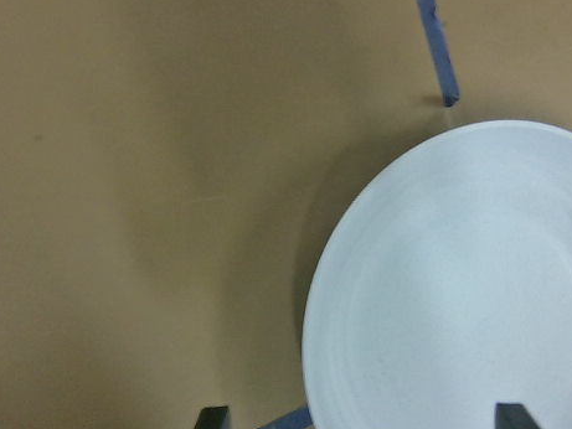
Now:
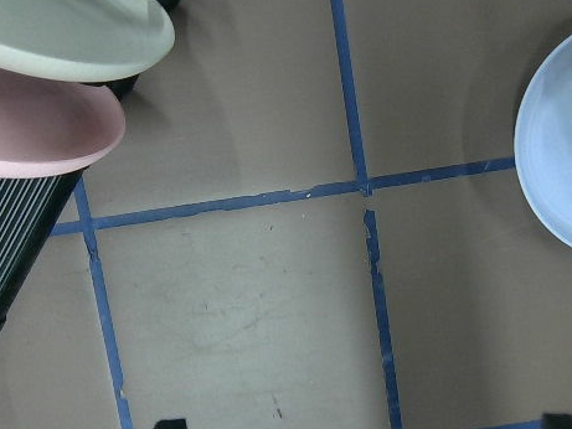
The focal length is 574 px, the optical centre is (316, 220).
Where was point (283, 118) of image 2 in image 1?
out of view
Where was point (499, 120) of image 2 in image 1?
[274, 348]
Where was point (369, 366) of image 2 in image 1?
out of view
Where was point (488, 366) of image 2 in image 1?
out of view
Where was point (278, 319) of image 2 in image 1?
out of view
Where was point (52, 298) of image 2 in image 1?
out of view
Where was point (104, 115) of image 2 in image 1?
out of view
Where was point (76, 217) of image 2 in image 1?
out of view
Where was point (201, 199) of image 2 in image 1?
out of view
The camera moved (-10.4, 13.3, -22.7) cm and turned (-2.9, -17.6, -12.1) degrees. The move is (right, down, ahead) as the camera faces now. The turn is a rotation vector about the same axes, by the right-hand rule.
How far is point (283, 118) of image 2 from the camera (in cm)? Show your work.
Same point in image 1: out of view, so can't triangulate
Estimated depth: about 48.4 cm
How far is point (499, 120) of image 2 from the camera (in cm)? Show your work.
Same point in image 1: (274, 348)
Lens distortion: small
Corrected for the turn = (274, 348) rotated by (2.9, 17.6, 12.1) degrees = (428, 327)
Parallax in y = 327 - 120 = 207 px
Pixels from centre = 327 - 220 = 107 px
Depth = (focal length * move down - pixels from centre * move ahead) / parallax = (574 * 13.3 - 107 * (-22.7)) / 207 = (7634.2 - (-2428.9)) / 207 = 10063.1 / 207 = 48.6 cm
